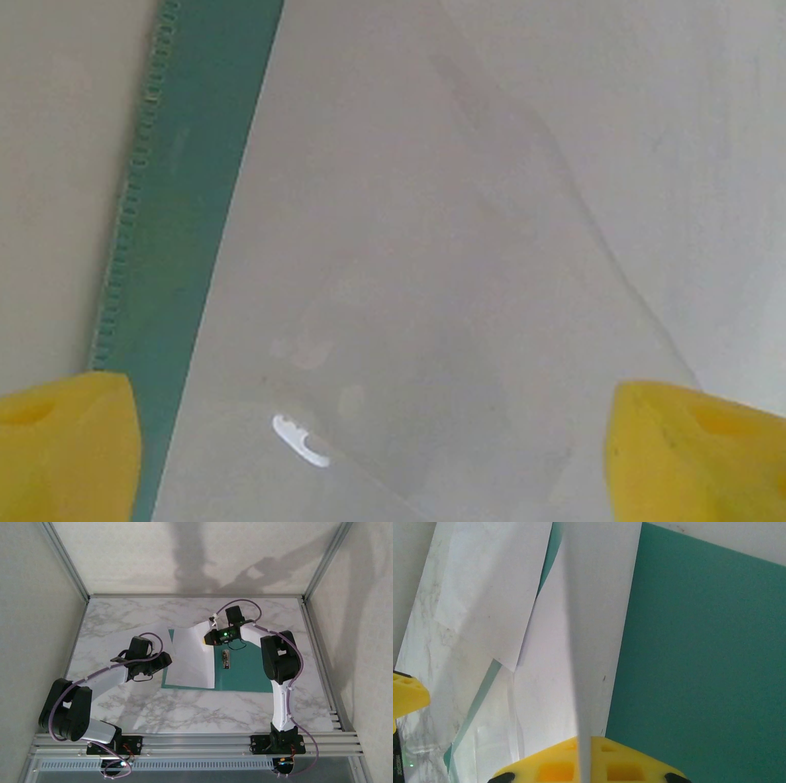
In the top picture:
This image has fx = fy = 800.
Prompt: how far is the hand from the narrow teal strip at (196, 133) at the finger tips
Reply in plain English.
Response: Distance from the fingertips to the narrow teal strip at (196, 133): 6.2 cm.

